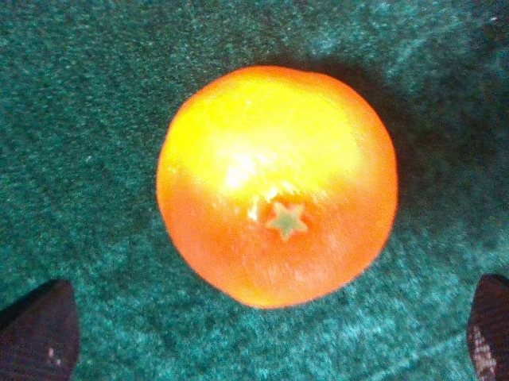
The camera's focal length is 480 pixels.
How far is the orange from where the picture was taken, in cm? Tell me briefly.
The distance between the lens and the orange is 13.0cm.

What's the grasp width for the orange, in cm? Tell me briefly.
The orange is approximately 7.3cm in width.

